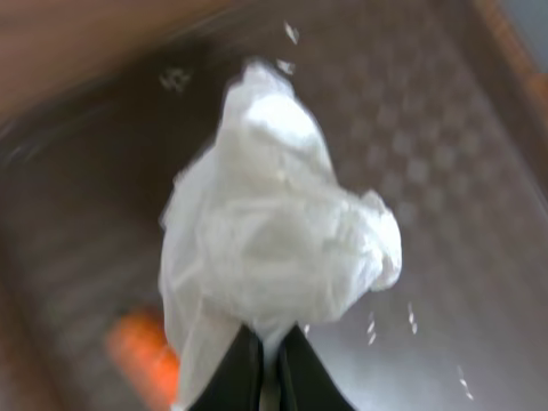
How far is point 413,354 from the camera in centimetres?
21.7

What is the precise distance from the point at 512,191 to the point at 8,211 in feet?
1.00

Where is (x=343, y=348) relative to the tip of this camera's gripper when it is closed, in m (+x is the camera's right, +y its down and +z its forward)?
(0.042, 0.050, 0.121)

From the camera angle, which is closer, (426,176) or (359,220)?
(359,220)

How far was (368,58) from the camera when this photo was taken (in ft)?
0.77

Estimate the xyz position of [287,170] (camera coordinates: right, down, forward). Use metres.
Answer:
(0.003, -0.009, 0.093)

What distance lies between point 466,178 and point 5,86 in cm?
29.2

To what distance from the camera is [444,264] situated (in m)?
0.22

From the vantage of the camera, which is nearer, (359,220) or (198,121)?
(359,220)

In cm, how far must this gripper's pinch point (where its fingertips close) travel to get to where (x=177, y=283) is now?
2.7

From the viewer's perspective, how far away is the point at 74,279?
215 millimetres

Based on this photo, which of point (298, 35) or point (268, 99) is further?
point (298, 35)

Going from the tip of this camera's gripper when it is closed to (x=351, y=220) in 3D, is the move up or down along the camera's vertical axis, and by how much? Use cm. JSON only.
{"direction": "up", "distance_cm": 3.0}

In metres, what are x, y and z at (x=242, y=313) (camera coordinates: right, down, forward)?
(-0.007, 0.025, 0.087)

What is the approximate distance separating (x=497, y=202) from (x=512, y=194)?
0.01 meters

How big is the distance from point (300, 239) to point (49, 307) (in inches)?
7.48

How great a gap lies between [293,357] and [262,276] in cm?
2.2

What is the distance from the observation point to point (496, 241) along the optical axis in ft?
0.74

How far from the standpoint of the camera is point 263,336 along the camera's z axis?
85mm

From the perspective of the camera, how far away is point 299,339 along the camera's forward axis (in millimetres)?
78

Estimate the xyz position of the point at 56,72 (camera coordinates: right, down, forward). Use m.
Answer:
(-0.137, -0.083, 0.229)

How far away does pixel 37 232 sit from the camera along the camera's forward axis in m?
0.22

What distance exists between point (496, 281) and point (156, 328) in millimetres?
202

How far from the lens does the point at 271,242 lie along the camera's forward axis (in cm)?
8.8

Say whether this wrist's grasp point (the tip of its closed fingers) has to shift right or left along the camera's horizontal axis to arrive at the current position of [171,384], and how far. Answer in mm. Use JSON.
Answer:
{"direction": "left", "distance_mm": 54}
